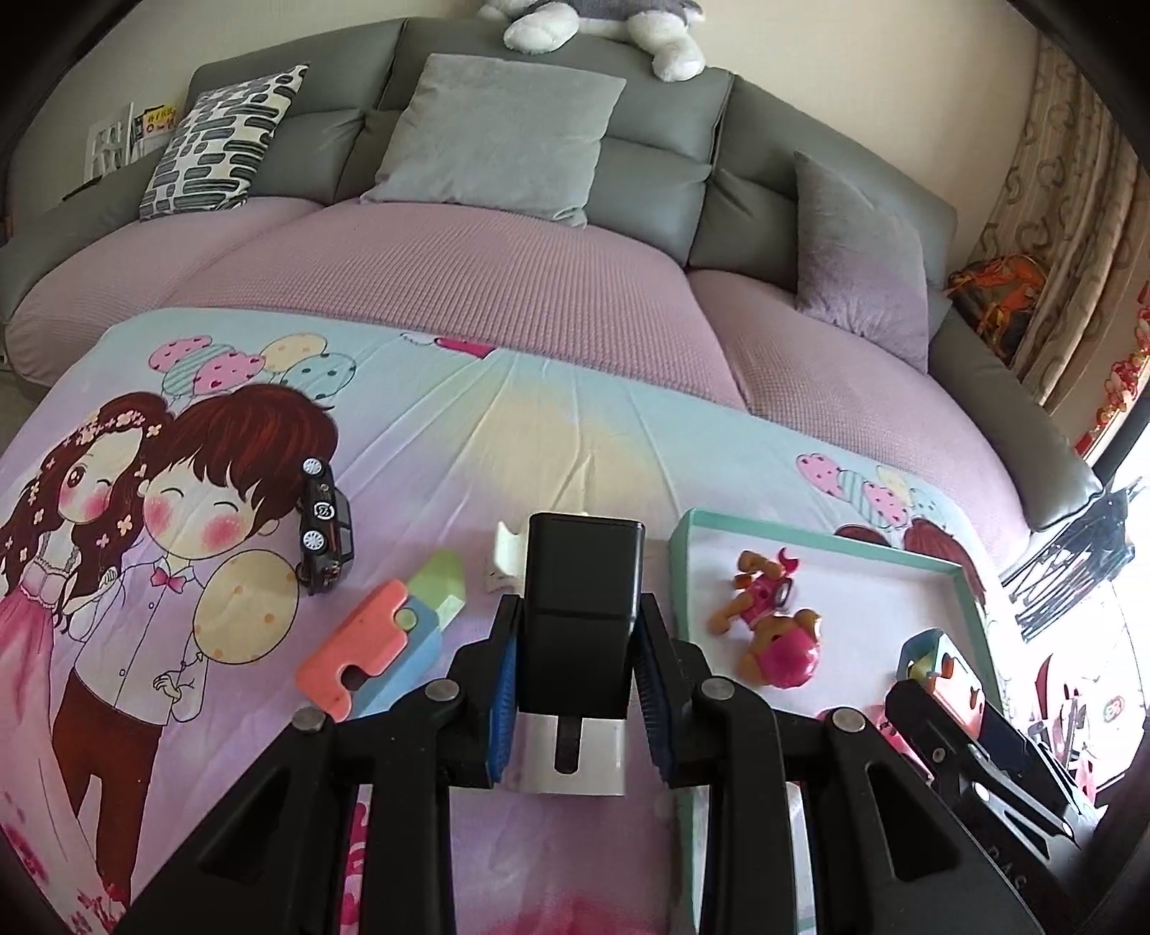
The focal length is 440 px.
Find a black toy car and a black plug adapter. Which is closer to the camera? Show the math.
Black toy car: at (328, 532), depth: about 18.3 cm
Black plug adapter: at (581, 612), depth: about 10.6 cm
Comparison: 10.6 < 18.3
Answer: black plug adapter
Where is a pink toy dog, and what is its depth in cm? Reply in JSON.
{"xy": [769, 618], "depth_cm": 20.9}
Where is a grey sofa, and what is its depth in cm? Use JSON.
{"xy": [502, 238], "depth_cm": 54.5}
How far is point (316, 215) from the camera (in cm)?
54.0
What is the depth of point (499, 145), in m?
0.57
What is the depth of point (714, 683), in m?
0.08
